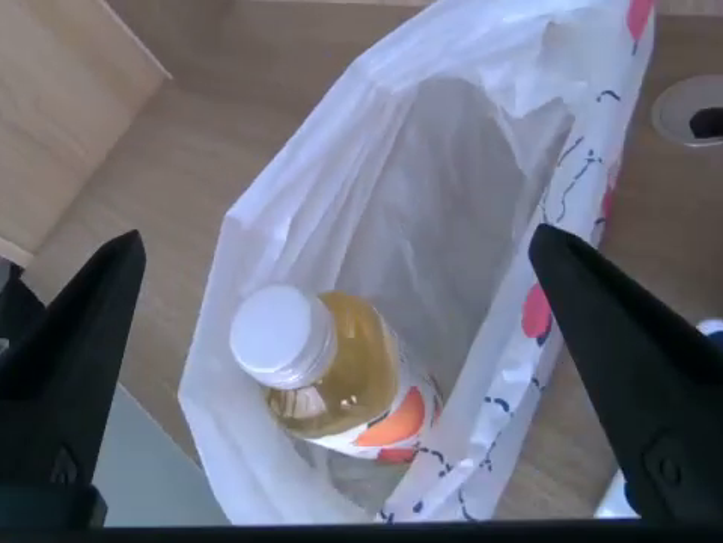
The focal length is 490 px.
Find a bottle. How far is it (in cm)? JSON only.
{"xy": [321, 370], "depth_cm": 19.2}
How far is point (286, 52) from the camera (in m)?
0.569
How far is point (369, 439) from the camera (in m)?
0.230
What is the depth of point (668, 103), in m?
0.332
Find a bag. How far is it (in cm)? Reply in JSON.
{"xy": [449, 181], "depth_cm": 35.6}
